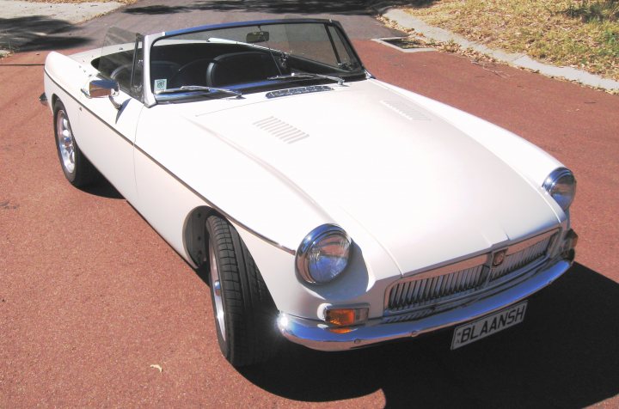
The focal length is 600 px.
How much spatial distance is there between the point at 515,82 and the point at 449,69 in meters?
1.17

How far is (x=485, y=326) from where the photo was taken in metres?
2.74

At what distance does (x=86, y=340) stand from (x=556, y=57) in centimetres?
905

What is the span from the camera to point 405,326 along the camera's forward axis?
2520 mm

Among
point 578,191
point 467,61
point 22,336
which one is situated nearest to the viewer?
point 22,336

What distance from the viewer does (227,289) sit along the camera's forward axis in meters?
2.66

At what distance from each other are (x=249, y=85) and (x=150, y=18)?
41.5ft

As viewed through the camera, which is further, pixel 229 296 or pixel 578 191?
pixel 578 191

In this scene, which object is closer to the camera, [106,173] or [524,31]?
[106,173]

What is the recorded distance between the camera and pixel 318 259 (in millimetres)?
2439

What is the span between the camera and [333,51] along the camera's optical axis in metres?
4.35

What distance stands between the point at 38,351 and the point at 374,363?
1.72 meters

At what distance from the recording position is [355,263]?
249cm

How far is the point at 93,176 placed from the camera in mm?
4855

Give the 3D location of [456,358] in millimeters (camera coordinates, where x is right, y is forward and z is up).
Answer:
(757, 3062, -792)

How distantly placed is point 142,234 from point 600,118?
221 inches

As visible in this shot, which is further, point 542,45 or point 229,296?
point 542,45

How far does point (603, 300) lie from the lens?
352 cm

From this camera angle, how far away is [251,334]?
2711 mm

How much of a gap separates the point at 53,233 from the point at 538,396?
3.34 m

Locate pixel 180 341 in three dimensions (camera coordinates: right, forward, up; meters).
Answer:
(-0.68, 3.14, -0.72)

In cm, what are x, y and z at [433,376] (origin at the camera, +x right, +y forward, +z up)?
(61, 293, -85)

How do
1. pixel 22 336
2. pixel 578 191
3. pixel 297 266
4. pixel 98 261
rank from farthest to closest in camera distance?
1. pixel 578 191
2. pixel 98 261
3. pixel 22 336
4. pixel 297 266
